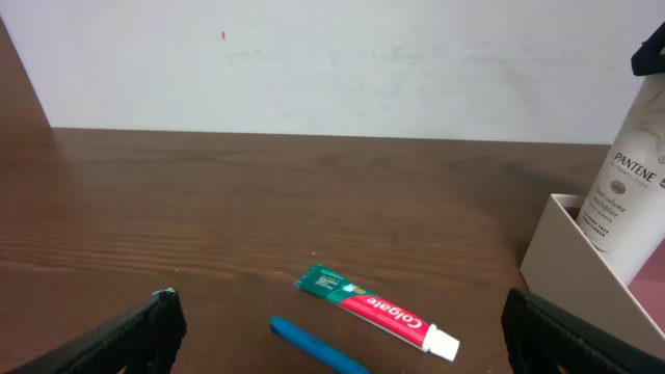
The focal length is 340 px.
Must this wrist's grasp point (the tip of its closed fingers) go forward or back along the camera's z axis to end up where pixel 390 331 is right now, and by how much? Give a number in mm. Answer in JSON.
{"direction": "forward", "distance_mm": 175}

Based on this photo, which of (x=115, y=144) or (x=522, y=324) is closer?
(x=522, y=324)

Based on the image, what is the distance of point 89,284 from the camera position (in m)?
0.313

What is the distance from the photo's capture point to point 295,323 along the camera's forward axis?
0.281 metres

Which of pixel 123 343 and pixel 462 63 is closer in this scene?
pixel 123 343

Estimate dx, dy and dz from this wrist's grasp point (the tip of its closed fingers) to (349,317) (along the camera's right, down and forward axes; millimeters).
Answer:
(13, 77, 193)

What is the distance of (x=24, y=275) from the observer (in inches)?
12.61

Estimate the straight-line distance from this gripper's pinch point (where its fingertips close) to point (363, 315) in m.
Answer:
0.200

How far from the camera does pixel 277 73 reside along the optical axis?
56.0cm

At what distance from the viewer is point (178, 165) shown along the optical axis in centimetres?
51.2

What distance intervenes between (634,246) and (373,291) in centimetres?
20.0

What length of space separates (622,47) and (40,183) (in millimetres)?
886

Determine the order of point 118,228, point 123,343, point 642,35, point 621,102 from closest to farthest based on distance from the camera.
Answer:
point 123,343
point 118,228
point 642,35
point 621,102

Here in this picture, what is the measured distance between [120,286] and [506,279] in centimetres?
36.8

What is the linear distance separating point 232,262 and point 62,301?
0.146 metres

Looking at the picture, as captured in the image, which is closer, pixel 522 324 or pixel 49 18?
pixel 522 324

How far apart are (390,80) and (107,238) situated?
0.457 meters

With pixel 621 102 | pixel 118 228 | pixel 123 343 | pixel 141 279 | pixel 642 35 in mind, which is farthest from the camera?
pixel 621 102

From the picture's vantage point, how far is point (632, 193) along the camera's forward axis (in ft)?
0.727

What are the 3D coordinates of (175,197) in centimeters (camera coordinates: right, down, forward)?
(-20.9, 1.3, 43.8)

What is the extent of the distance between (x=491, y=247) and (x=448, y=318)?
0.383ft

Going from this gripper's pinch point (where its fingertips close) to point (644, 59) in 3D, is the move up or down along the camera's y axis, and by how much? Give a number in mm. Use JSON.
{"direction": "up", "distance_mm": 114}

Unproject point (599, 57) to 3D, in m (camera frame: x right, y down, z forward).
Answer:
(0.419, -0.207, 0.532)

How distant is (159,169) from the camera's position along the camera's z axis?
49.8 cm

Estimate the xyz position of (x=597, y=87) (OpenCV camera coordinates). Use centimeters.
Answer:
(43.8, -16.7, 55.8)

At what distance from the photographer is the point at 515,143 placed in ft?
1.991

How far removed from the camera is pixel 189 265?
337 millimetres
